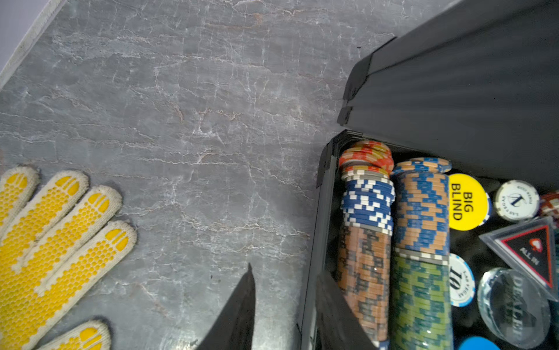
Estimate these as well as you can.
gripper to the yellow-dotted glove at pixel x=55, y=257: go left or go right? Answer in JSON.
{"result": "left"}

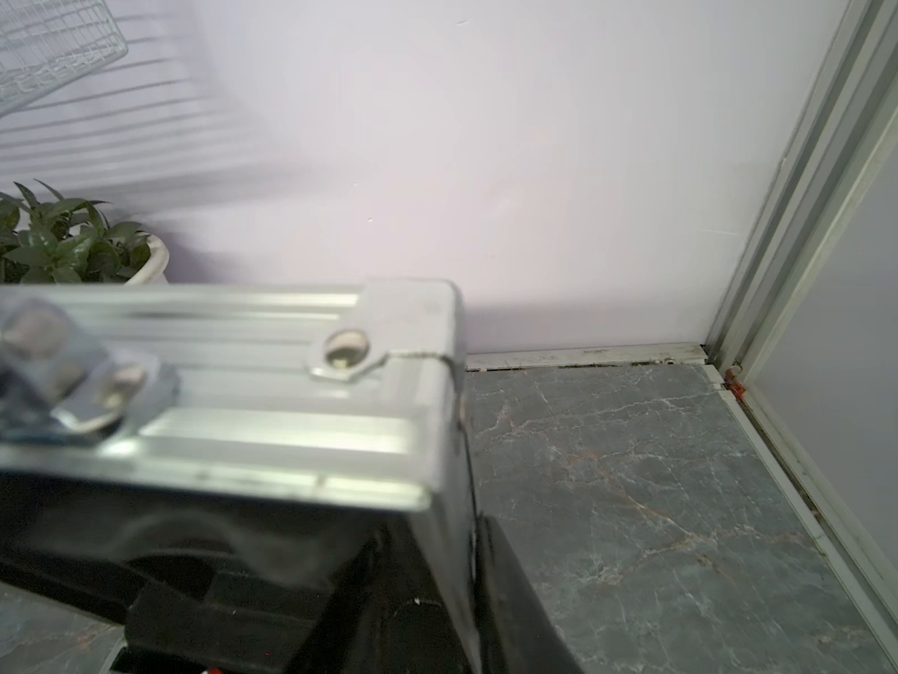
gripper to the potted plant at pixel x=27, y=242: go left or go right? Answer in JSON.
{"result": "left"}

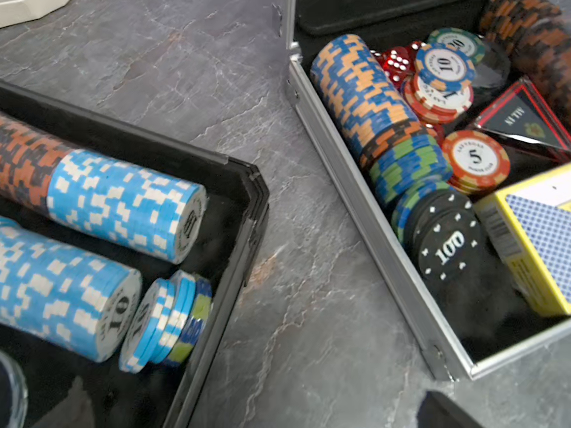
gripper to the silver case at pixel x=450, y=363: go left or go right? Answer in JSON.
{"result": "right"}

